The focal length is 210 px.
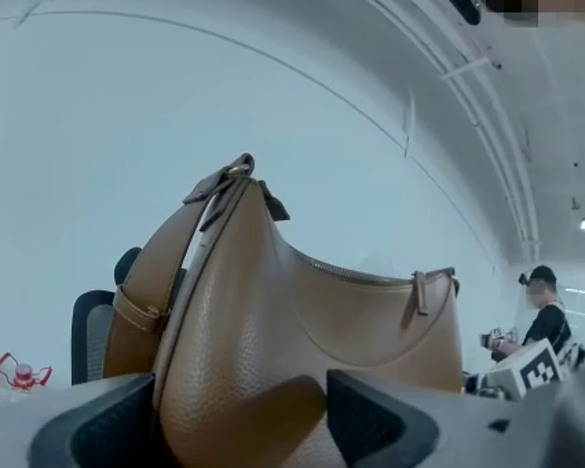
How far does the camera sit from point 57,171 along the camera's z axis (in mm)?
466

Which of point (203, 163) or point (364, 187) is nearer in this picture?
point (203, 163)

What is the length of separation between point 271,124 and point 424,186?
1230mm

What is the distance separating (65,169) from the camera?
484mm

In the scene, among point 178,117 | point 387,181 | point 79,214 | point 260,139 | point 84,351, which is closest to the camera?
point 84,351

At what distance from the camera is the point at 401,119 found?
144.6 cm

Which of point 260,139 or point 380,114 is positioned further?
point 380,114

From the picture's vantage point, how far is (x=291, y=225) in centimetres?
92.3

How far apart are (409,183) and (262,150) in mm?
1059

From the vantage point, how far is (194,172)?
735 millimetres

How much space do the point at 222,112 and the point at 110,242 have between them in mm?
695

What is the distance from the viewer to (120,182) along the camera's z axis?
592 mm

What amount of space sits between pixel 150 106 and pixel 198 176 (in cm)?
37.0

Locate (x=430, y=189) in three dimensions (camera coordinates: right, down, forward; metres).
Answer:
(1.067, -0.364, 1.556)

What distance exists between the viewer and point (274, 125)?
92.5 centimetres

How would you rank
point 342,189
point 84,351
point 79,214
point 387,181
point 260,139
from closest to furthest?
point 84,351 → point 79,214 → point 260,139 → point 342,189 → point 387,181

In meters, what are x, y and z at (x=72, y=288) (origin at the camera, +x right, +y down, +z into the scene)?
(-0.772, 0.166, 0.461)

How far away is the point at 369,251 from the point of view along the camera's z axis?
115.9 cm

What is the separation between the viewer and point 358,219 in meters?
1.129

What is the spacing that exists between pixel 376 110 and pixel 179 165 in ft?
4.149

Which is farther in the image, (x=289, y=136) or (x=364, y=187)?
(x=364, y=187)

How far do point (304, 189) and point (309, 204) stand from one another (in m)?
0.071

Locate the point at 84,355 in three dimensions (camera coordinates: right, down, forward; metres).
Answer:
(-0.483, 0.279, 0.280)
